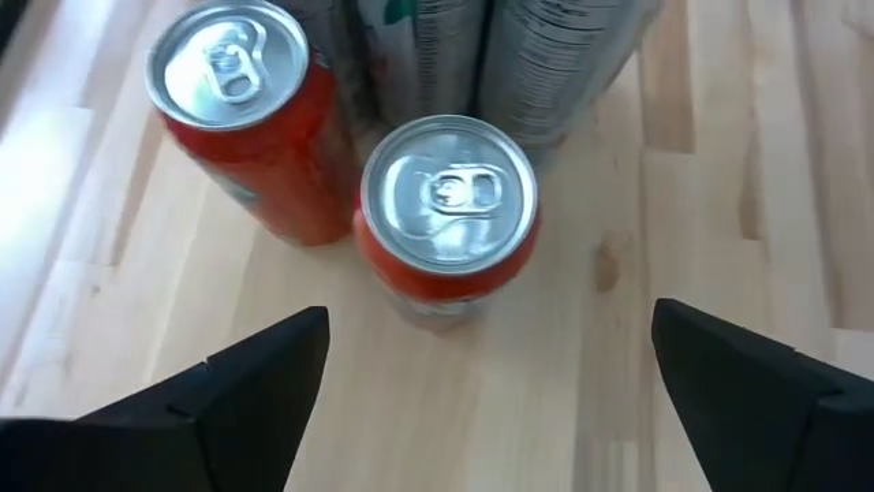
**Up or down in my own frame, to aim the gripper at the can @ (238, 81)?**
It's up.

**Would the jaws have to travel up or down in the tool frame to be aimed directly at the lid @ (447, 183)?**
You'd move up.

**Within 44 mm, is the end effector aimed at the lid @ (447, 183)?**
Yes.

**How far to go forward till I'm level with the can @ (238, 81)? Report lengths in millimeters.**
The can @ (238, 81): 65 mm.

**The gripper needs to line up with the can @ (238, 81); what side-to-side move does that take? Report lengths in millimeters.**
80 mm left, more or less.

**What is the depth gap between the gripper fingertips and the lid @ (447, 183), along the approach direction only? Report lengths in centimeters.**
I'd say 4.3 cm.

